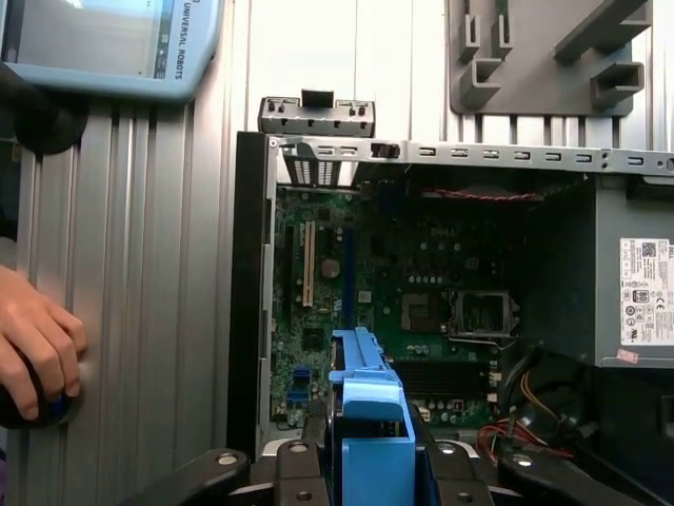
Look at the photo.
I want to know how far the blue carrier seen at <369, 412> is from the camera. In mm, please. A rough figure will do. Digits only. 123
Answer this for the image: the spot at <429, 269> closer to the camera than the spot at <338, 171>? no
Distance of the spot at <250, 173> from the lens in mm? A rough figure will do. Digits only. 276
I'm wondering how far the spot at <414, 286> is from the blue carrier seen at <369, 412>. In mm, please. A rough figure will do. Digits only. 317
Is the separation between the spot at <488, 246> and the camera under 300mm? no
How far is the spot at <299, 284> away from the spot at <488, 246> in mm? A rough figure will do. Digits only. 200
How far into the scene is the spot at <286, 247>, counting from the camera in mm? A rough figure will do. Digits only. 427
Find the real distance, not the image one, between the spot at <429, 269> and the spot at <250, 173>. In mm, please. A rough figure will do. Digits only. 229
